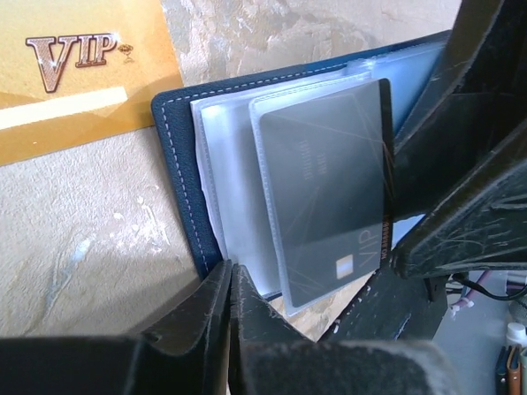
- To line the yellow-gold VIP card at [60, 74] up vertically with the dark grey plastic card at [324, 146] in the picture, must the yellow-gold VIP card at [60, 74] slide to the left?
- No.
- If the photo is cropped starting at the lower edge, would the yellow-gold VIP card at [60, 74] be removed before the dark grey plastic card at [324, 146]?
- No.
- If this image were rotated a full 360 degrees, on which side of the dark grey plastic card at [324, 146] would the yellow-gold VIP card at [60, 74] be, left or right?
- Left.
